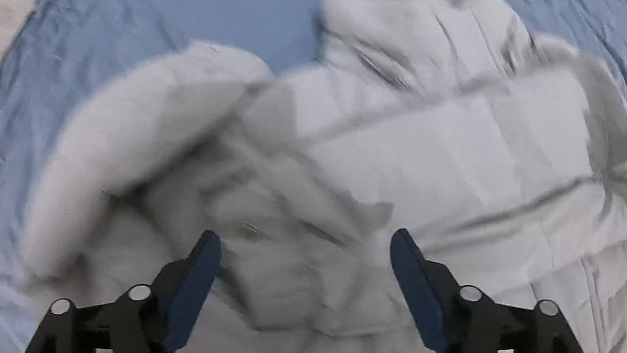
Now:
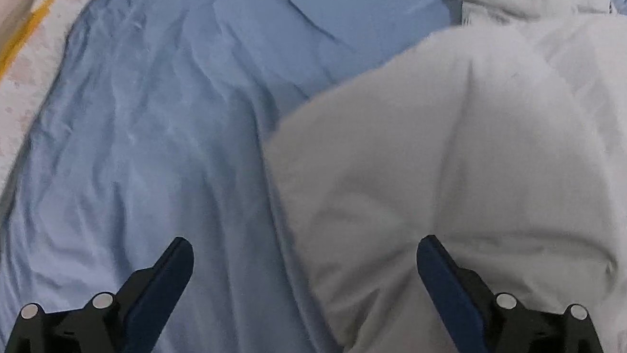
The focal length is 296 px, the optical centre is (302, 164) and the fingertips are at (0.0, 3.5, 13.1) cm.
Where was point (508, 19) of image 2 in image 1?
[363, 51]
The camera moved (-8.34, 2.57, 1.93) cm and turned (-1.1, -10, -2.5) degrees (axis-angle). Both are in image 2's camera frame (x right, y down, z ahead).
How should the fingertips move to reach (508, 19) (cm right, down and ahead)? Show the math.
Same point in image 1: (363, 51)
Lens distortion: too large to triangulate
Depth by eye: about 20.2 cm
Right of the camera: about 19.5 cm
Down from the camera: about -13.6 cm
Offset = (right, down, depth) - fingertips = (19.5, -13.6, 20.2) - (0.0, 3.5, 13.1) = (19.5, -17.1, 7.1) cm
Would closing now pinch that exact spot? no
